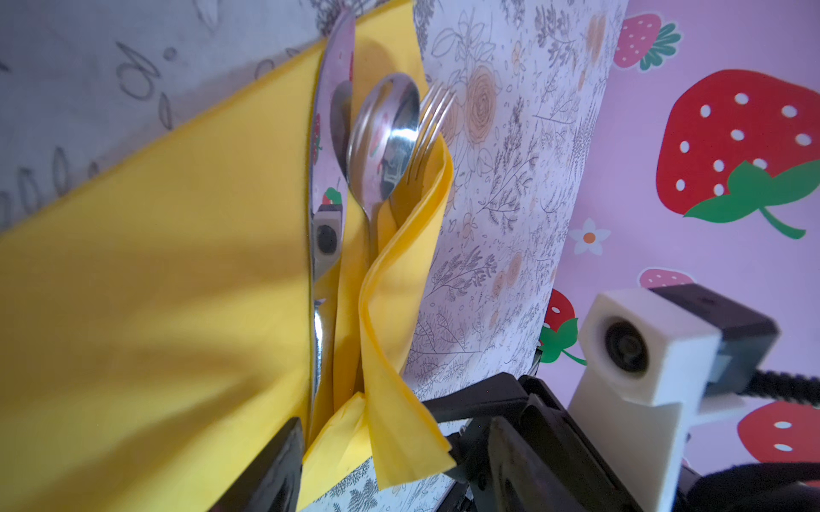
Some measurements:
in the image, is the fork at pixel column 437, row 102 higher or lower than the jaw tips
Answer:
higher
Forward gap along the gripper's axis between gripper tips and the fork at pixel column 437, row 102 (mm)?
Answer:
97 mm
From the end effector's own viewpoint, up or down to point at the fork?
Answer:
up
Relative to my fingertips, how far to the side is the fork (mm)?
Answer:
21 mm right
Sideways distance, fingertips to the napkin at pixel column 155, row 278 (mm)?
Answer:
60 mm left
